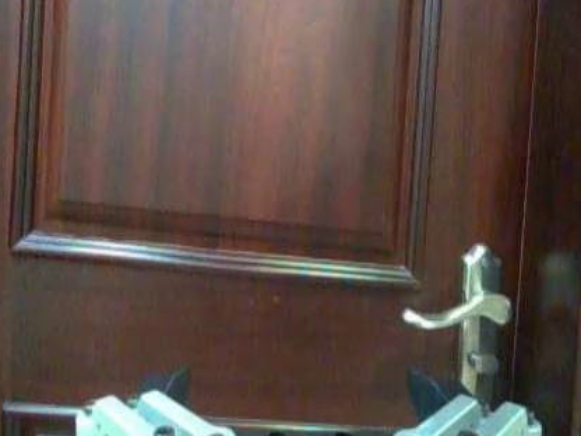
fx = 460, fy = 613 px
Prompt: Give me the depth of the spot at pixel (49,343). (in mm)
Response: Estimated at 474 millimeters.

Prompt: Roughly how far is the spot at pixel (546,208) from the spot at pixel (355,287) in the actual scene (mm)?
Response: Around 210 millimeters.

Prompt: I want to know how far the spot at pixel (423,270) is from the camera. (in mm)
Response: The depth is 517 millimeters.

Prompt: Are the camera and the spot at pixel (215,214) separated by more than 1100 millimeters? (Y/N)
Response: N

